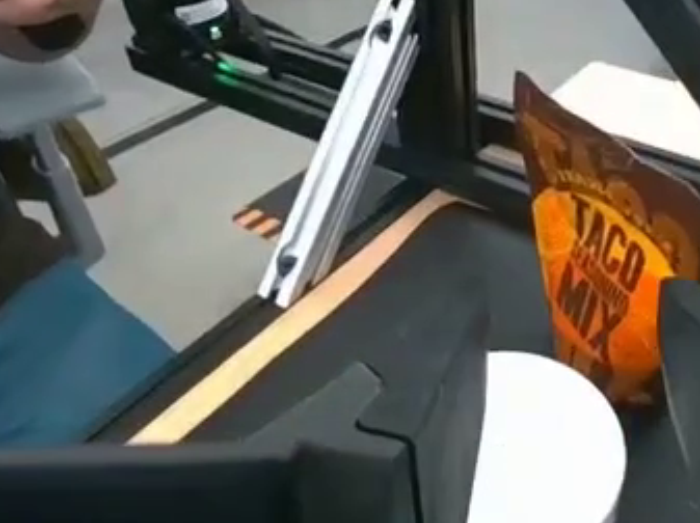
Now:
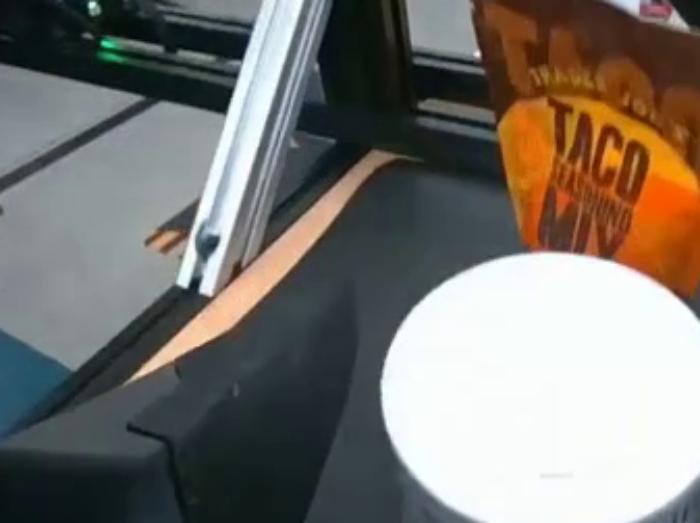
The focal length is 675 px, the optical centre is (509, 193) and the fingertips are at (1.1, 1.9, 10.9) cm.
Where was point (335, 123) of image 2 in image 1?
[406, 162]
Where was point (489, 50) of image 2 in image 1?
[527, 147]
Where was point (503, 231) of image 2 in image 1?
[537, 281]
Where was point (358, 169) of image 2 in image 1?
[421, 206]
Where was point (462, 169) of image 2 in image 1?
[511, 220]
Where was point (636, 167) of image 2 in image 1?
[635, 263]
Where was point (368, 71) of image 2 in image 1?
[438, 120]
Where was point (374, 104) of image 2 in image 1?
[441, 150]
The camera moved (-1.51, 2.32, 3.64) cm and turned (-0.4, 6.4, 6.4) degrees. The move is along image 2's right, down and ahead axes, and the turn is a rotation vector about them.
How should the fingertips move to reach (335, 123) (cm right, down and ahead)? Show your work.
In image 1: (406, 162)
Lens distortion: small
Without the rotation = (406, 162) rotated by (0.4, -6.4, -6.4) degrees = (324, 173)
Parallax in y = 173 - 123 = 50 px
Pixels from centre = 173 - 193 = -20 px
Depth = (focal length * move down - pixels from centre * move ahead) / parallax = (675 * 2.32 - (-20) * 3.64) / 50 = (1566 - (-72.8)) / 50 = 1638.8 / 50 = 32.8 cm
Right of the camera = (x - centre x) * depth / focal length = (335 - 509) * 32.8 / 675 = -8.5 cm
Down from the camera = (y - centre y) * depth / focal length = (123 - 193) * 32.8 / 675 = -3.4 cm
From the fingertips = (right, down, depth) - fingertips = (-8.5, -3.4, 32.8) - (1.1, 1.9, 10.9) = (-9.6, -5.3, 21.9) cm
Between the fingers? no
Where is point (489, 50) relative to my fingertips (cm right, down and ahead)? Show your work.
In image 1: (527, 147)
Lens distortion: small
Without the rotation = (527, 147) rotated by (0.4, -6.4, -6.4) degrees = (446, 145)
Parallax in y = 145 - 50 = 95 px
Pixels from centre = 145 - 193 = -48 px
Depth = (focal length * move down - pixels from centre * move ahead) / parallax = (675 * 2.32 - (-48) * 3.64) / 95 = (1566 - (-174.72)) / 95 = 1740.72 / 95 = 18.3 cm
Right of the camera = (x - centre x) * depth / focal length = (489 - 509) * 18.3 / 675 = -0.5 cm
Down from the camera = (y - centre y) * depth / focal length = (50 - 193) * 18.3 / 675 = -3.9 cm
From the fingertips = (right, down, depth) - fingertips = (-0.5, -3.9, 18.3) - (1.1, 1.9, 10.9) = (-1.6, -5.8, 7.4) cm
Between the fingers? no
